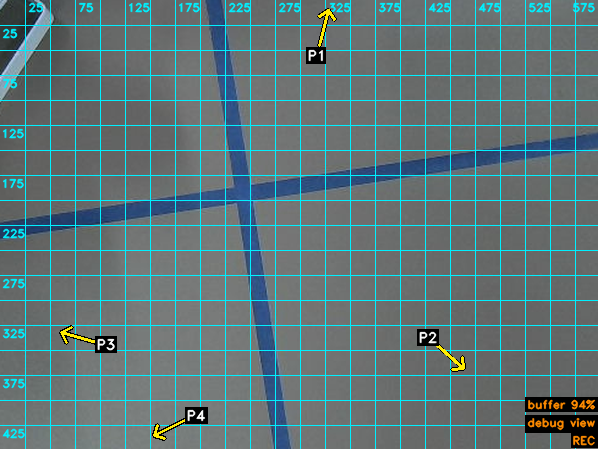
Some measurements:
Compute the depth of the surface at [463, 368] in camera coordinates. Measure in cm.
approx. 36.4 centimetres
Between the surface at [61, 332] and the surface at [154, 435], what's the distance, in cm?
approx. 8.6 centimetres
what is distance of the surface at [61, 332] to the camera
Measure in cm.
approx. 34.5 centimetres
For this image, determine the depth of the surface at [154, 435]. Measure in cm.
approx. 34.8 centimetres
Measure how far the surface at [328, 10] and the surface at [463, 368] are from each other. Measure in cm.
approx. 24.1 centimetres
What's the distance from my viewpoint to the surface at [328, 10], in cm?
approx. 36.4 centimetres
